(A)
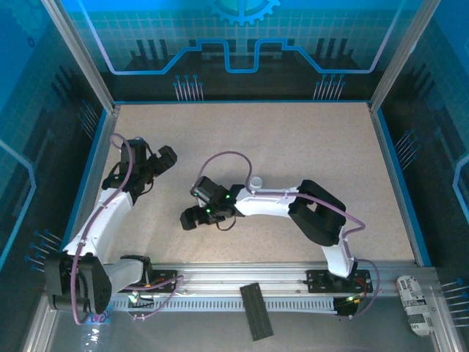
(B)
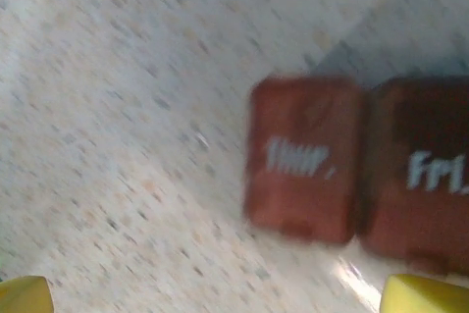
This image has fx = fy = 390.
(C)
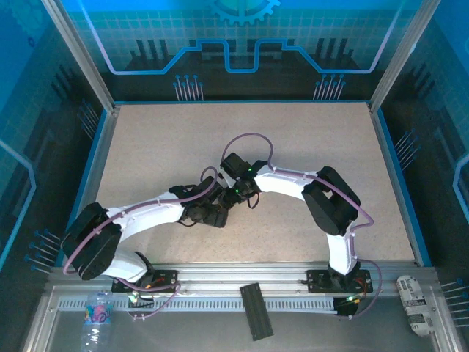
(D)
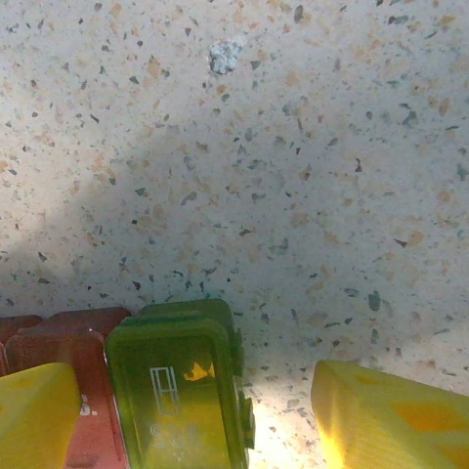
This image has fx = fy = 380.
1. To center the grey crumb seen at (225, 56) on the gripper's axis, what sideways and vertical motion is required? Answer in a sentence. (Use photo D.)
Aiming the tool tip at the grey crumb seen at (225, 56) without moving forward requires 8 millimeters right and 71 millimeters up.
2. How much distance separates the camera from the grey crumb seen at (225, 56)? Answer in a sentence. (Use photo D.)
The grey crumb seen at (225, 56) sits 96 millimeters from the camera.
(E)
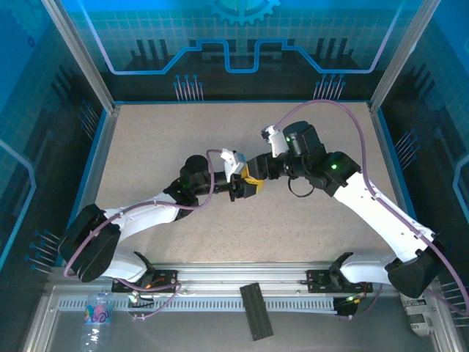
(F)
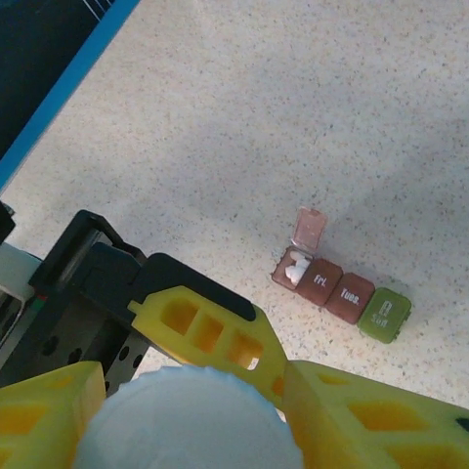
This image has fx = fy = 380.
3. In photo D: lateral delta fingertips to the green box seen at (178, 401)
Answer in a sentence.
The lateral move that lines the hand up with the green box seen at (178, 401) is 3 millimeters left.
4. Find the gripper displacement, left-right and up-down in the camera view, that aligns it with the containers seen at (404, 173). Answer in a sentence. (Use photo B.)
Pointing the fingers straight at the containers seen at (404, 173) calls for a shift of 42 millimeters right and 30 millimeters up.
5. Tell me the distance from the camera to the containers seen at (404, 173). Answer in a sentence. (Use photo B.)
From the look of it, the containers seen at (404, 173) are 85 millimeters from the camera.
